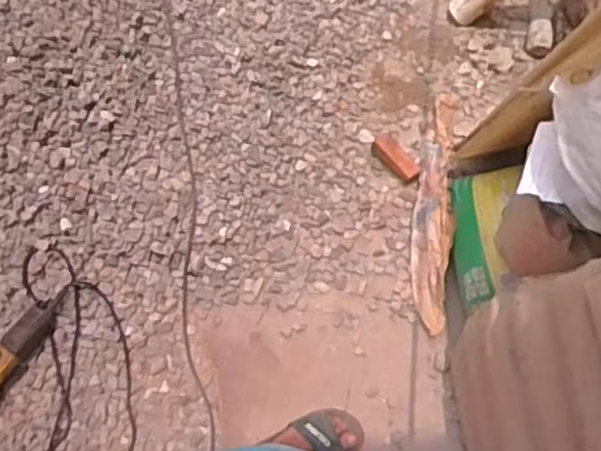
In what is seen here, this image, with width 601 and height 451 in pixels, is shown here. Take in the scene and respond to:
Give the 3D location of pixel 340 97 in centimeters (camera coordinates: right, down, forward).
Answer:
(10.1, -32.6, 175.2)

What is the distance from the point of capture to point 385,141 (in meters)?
1.70

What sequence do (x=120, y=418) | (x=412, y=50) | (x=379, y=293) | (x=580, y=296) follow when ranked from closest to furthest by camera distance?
(x=580, y=296), (x=120, y=418), (x=379, y=293), (x=412, y=50)

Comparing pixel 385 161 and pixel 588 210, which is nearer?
pixel 588 210

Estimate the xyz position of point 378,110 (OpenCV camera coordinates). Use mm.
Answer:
(201, -297, 1777)

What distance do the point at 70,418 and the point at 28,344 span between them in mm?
176

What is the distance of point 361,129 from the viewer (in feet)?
5.74

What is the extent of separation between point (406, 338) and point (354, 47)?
2.492 feet

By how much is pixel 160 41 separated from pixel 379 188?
0.63 meters

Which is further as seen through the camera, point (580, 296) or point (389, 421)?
point (389, 421)

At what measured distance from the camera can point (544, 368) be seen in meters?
1.01

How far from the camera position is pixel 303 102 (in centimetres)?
170.2

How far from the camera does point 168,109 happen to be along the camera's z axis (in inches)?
62.73

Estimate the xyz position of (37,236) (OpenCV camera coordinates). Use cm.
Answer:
(-55.8, 2.3, 143.3)

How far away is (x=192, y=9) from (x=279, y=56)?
0.772 feet

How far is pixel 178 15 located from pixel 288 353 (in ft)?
2.72

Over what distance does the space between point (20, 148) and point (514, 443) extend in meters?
1.12

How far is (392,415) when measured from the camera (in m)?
1.49

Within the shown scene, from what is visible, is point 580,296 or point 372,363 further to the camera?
point 372,363

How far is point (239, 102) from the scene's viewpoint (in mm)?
1623

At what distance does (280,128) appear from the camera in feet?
5.45

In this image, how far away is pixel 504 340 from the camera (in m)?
1.17

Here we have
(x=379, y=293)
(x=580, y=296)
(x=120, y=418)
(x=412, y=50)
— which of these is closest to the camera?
(x=580, y=296)
